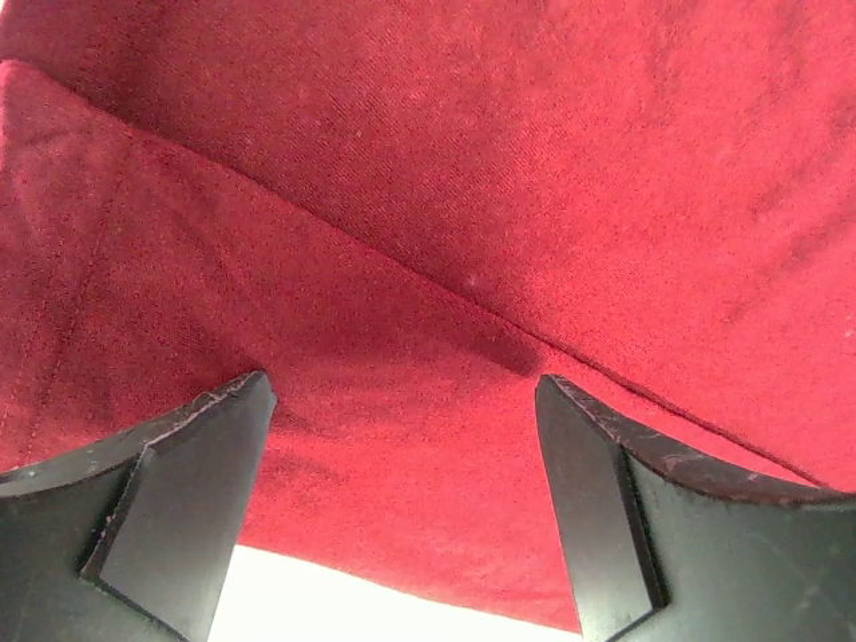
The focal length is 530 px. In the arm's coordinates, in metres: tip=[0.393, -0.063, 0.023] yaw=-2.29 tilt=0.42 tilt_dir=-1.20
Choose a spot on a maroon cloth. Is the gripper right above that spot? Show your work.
Maroon cloth: at (605, 194)
Where the gripper would land: (399, 385)
Gap right in the picture ≈ 0.054 m
Gap up in the picture ≈ 0.051 m
Picture right, in the arm's axes = (cos(yaw), sin(yaw)) = (cos(-2.29), sin(-2.29)) = (-0.659, -0.752)
Picture up, in the arm's axes = (-sin(yaw), cos(yaw)) = (0.752, -0.659)
Move = gap right × picture right + gap up × picture up = 0.054 × (-0.659, -0.752) + 0.051 × (0.752, -0.659) = (0.003, -0.074) m
Target = tip + move = (0.393, -0.063) + (0.003, -0.074) = (0.396, -0.137) m
Distance to move = √(0.003² + (-0.074)²) = 0.074 m
Lined up (within 0.02 m)? 0.074 ≥ 0.02, so no
